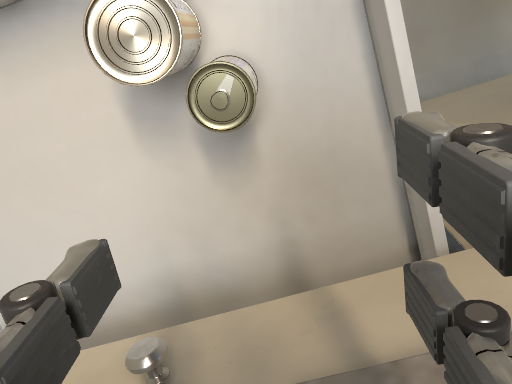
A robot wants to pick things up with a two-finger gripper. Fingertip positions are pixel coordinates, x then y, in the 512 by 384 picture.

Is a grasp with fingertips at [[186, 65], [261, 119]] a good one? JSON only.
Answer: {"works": true}

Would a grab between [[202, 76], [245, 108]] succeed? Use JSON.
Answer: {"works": false, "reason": "too_narrow"}

